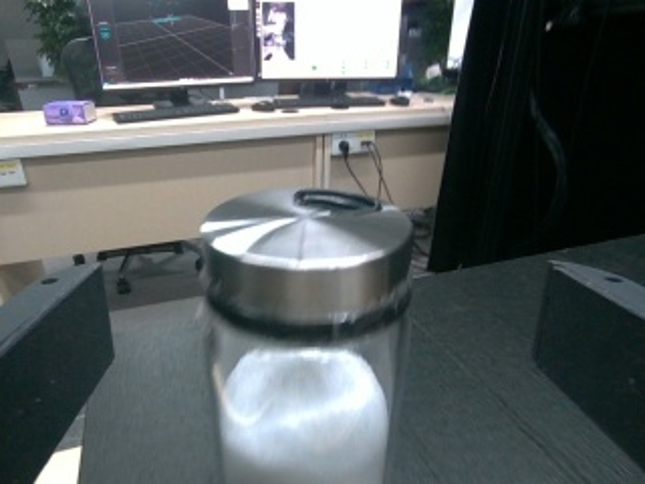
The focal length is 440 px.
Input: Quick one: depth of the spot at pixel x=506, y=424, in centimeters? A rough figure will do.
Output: Approximately 19 centimeters.
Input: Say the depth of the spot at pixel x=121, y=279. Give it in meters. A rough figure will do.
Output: Close to 1.87 meters.
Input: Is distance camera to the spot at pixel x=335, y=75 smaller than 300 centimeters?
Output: Yep
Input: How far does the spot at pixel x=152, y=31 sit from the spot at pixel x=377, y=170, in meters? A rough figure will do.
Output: It's about 1.01 meters.
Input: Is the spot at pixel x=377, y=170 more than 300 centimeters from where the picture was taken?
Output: Nope
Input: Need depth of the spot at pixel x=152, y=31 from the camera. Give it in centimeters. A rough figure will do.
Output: Somewhere near 160 centimeters.
